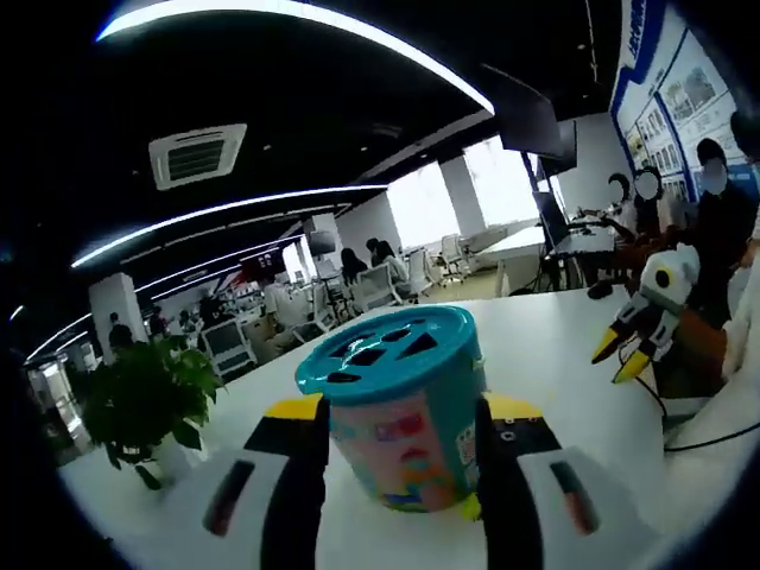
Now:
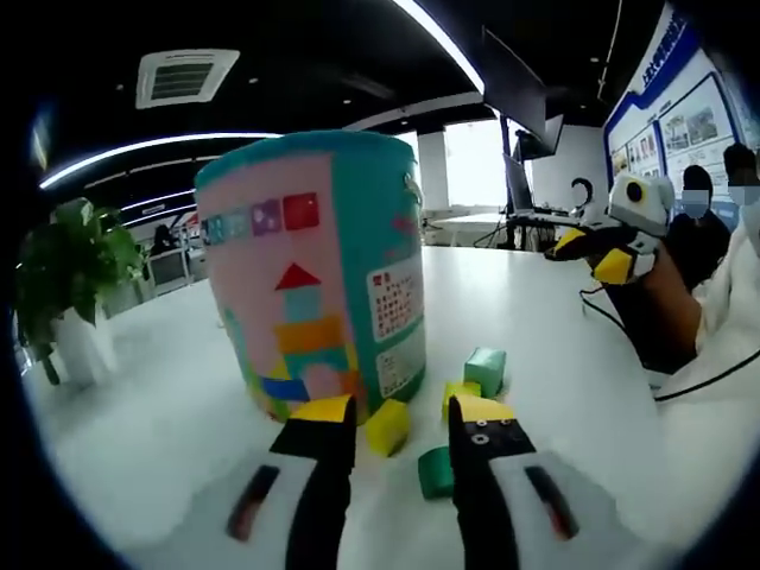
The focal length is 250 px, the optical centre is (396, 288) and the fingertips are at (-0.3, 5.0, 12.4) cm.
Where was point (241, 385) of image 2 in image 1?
[353, 483]
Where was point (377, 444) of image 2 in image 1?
[467, 516]
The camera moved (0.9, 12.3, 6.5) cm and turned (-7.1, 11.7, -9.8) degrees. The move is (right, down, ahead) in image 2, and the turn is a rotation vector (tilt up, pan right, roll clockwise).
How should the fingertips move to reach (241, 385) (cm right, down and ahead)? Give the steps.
Match in image 1: (353, 483)
Lens distortion: too large to triangulate
Depth by eye ≈ 21.5 cm
Right of the camera ≈ -16.5 cm
Down from the camera ≈ 10.3 cm
From the fingertips = (right, down, depth) − fingertips = (-16.5, 10.3, 21.5) − (-0.3, 5.0, 12.4) = (-16.2, 5.3, 9.1) cm
Is that point where the fingertips would close? no
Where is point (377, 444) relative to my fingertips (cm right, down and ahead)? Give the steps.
Match in image 1: (467, 516)
Lens distortion: too large to triangulate
Depth by eye ≈ 14.1 cm
Right of the camera ≈ -1.3 cm
Down from the camera ≈ 10.2 cm
From the fingertips = (right, down, depth) − fingertips = (-1.3, 10.2, 14.1) − (-0.3, 5.0, 12.4) = (-1.0, 5.2, 1.7) cm
Is that point where the fingertips would close? no
